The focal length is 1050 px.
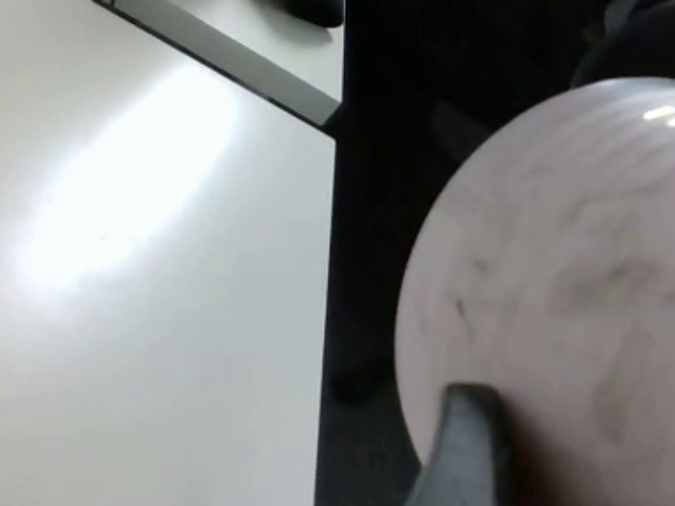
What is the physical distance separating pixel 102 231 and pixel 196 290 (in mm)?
80

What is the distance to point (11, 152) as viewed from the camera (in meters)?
0.766

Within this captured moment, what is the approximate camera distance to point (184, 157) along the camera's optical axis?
885 mm

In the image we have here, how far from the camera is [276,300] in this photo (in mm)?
833

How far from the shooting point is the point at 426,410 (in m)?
0.132

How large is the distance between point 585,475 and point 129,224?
0.713m

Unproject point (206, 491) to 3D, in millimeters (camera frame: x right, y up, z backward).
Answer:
(-81, -148, -669)

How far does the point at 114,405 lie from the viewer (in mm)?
671

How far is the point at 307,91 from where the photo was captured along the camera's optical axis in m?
1.090

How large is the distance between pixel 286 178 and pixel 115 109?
167 millimetres

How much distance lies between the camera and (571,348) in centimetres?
10.5

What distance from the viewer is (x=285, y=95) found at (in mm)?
1092

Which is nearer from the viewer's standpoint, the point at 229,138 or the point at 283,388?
the point at 283,388

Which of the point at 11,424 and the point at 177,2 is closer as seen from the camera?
the point at 11,424

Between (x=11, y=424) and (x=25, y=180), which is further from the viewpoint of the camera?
(x=25, y=180)

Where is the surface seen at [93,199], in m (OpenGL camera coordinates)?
(-0.178, 0.039, -0.784)

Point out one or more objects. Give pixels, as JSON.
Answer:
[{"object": "pale pink cup", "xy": [665, 295]}]

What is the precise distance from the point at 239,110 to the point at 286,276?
20.3 centimetres
